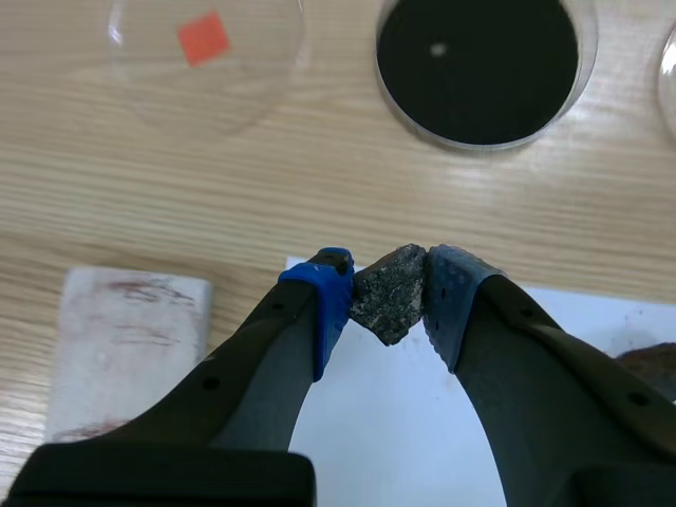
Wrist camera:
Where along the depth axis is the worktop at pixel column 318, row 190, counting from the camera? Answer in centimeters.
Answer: Close to 19 cm.
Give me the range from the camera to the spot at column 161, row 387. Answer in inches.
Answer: About 7 in from the camera.
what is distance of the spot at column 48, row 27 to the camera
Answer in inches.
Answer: Looks like 8 in.
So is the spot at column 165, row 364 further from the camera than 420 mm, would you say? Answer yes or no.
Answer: no
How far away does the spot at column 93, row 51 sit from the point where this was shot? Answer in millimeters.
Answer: It's about 194 mm away.
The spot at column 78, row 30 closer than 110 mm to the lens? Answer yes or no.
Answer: no
